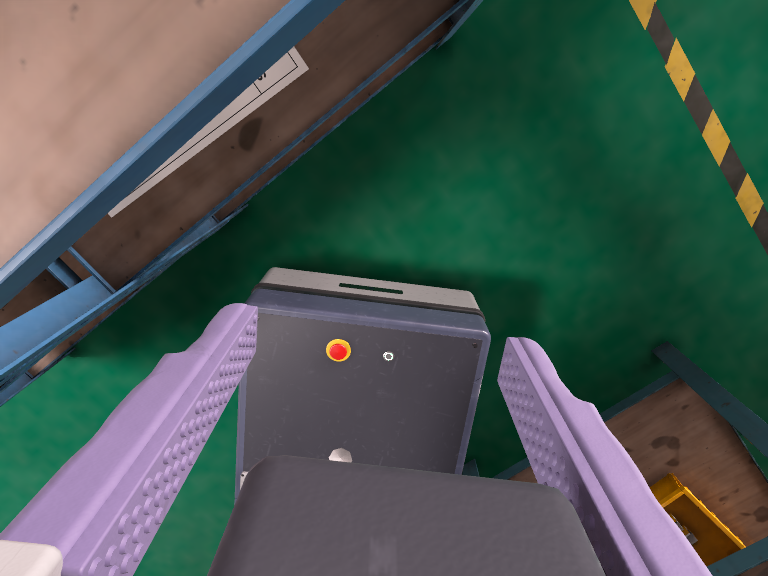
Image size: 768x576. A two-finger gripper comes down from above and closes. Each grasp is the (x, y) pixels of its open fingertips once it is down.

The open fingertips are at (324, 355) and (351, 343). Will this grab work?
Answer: Yes

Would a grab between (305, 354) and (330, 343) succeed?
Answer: No

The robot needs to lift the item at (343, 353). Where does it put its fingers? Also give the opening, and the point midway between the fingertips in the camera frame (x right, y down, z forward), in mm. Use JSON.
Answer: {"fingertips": [[323, 347], [353, 353]], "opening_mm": 57, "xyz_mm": [-88, 120, 977]}

